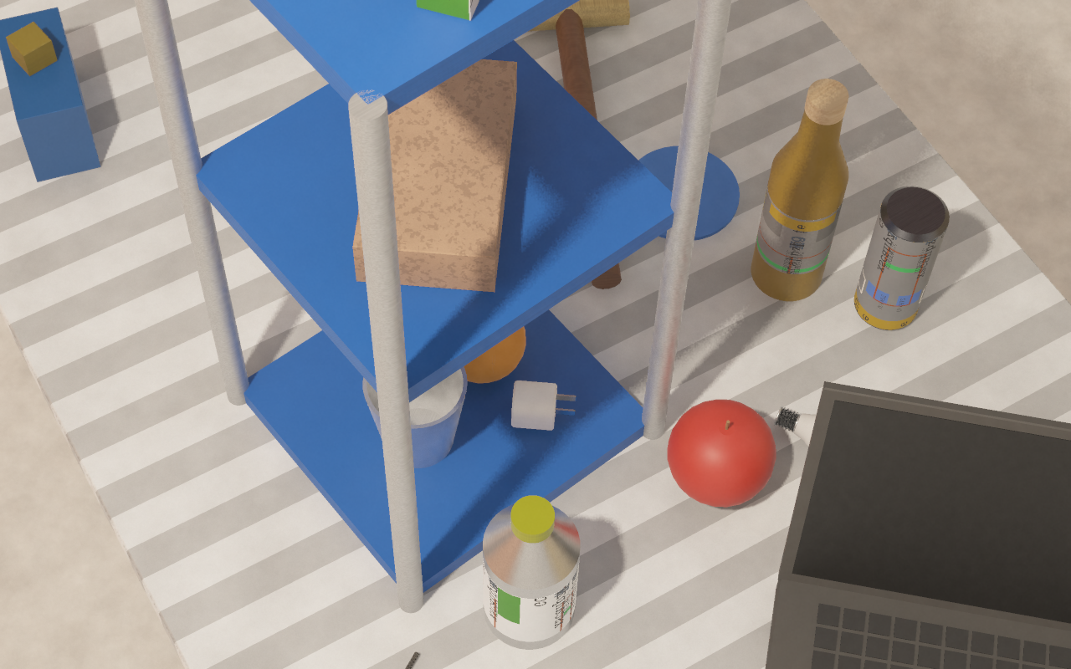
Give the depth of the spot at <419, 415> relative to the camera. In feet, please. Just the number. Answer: 4.8
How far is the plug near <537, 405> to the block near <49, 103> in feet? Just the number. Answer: 1.6
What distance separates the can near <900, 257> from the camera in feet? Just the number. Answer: 4.8
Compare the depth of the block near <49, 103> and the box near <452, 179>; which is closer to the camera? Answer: box
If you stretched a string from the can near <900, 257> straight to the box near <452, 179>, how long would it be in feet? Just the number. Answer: 1.4
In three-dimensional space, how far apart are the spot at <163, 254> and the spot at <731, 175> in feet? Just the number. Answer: 1.6
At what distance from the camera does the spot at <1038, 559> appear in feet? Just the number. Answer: 4.4
